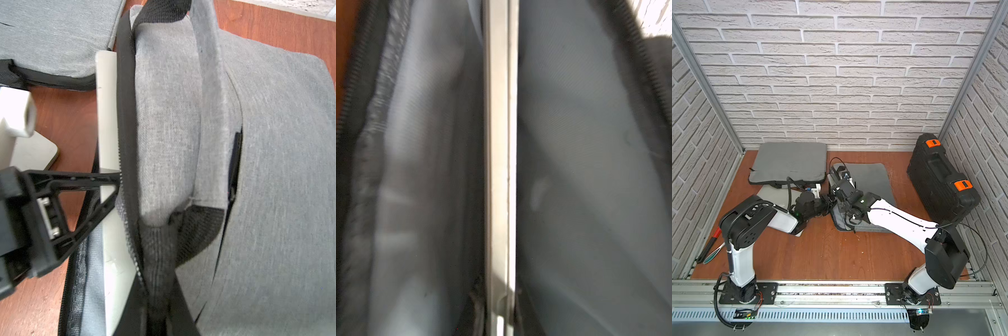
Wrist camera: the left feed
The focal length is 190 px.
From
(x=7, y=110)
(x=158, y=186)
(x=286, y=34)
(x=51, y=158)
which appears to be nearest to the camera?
(x=158, y=186)

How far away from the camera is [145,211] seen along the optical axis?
0.329ft

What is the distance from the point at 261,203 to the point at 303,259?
0.054 metres

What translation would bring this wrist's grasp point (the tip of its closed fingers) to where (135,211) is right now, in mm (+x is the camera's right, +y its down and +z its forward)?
(-13, -29, 0)

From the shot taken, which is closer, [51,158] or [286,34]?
[51,158]

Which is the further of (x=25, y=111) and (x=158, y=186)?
(x=25, y=111)

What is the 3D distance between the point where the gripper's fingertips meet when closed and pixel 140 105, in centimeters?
8.7

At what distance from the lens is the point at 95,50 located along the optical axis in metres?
0.279

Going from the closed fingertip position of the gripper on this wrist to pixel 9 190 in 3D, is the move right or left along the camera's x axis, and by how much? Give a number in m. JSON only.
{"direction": "left", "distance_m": 0.090}

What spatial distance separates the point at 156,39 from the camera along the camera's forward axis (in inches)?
5.08

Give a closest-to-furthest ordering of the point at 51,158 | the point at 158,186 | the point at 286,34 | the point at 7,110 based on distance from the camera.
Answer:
the point at 158,186 < the point at 7,110 < the point at 51,158 < the point at 286,34

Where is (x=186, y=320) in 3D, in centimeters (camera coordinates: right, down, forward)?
(0.6, 4.6, 6.1)

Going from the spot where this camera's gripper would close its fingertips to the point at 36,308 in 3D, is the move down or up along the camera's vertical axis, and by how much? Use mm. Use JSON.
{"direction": "down", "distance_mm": 98}

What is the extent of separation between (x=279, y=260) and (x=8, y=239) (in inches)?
6.73

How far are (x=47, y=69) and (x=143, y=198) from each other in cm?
26.2

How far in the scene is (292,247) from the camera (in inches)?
5.57

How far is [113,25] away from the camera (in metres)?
0.300

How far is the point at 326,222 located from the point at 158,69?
17.6 cm

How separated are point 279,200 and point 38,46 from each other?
0.350 metres

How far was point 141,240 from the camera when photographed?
84 millimetres

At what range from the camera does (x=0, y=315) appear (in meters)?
0.202

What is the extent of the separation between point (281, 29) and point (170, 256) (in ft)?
1.420

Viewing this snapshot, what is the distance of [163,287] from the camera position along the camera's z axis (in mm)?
71

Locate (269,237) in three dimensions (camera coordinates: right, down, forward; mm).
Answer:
(70, 45, 135)

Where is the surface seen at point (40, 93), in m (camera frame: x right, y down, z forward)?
(-0.191, -0.104, 0.272)

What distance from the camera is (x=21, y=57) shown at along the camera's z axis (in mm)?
254

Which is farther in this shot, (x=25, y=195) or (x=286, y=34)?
(x=286, y=34)
